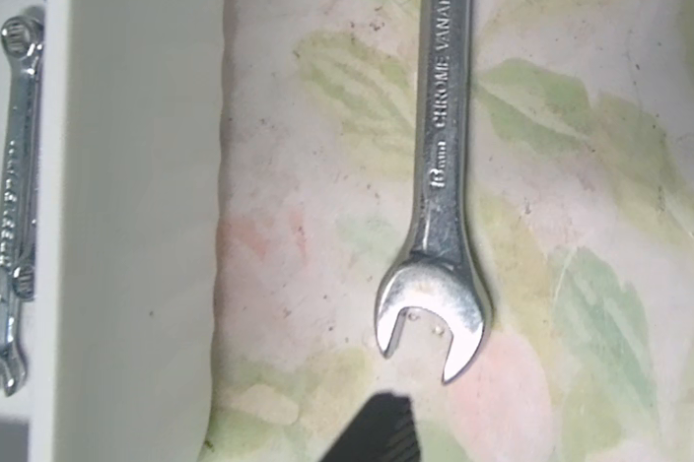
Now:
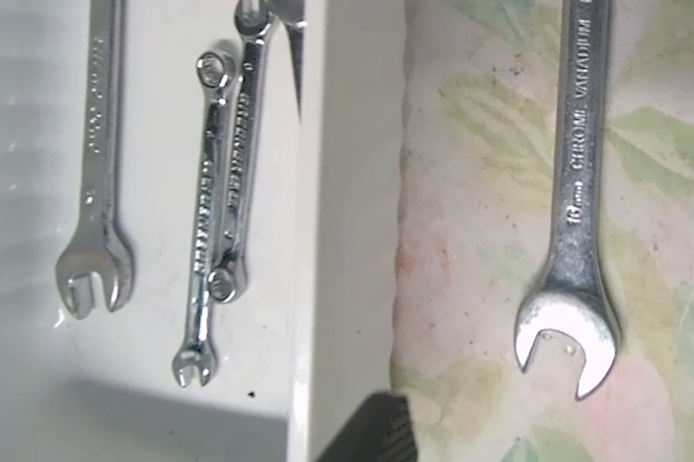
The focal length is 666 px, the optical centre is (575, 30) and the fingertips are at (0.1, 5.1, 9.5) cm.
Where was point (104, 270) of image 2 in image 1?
out of view
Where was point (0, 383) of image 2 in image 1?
out of view
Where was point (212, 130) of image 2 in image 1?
[21, 106]
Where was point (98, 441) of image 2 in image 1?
out of view
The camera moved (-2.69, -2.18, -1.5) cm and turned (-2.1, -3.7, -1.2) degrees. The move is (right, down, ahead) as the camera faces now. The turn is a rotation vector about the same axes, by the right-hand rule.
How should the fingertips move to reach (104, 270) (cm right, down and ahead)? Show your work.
In image 1: out of view, so can't triangulate
Depth by eye ~ 24.2 cm
Right of the camera ~ -17.2 cm
Down from the camera ~ 8.2 cm
Offset = (right, down, depth) - fingertips = (-17.2, 8.2, 24.2) - (0.1, 5.1, 9.5) = (-17.3, 3.1, 14.7) cm
If I closed now, would that point be between the fingertips? no
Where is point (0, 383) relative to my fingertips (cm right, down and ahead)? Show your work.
In image 1: out of view, so can't triangulate
Depth by eye ~ 22.2 cm
Right of the camera ~ -19.3 cm
Down from the camera ~ 11.0 cm
Offset = (right, down, depth) - fingertips = (-19.3, 11.0, 22.2) - (0.1, 5.1, 9.5) = (-19.4, 5.9, 12.7) cm
If I closed now, would that point be between the fingertips? no
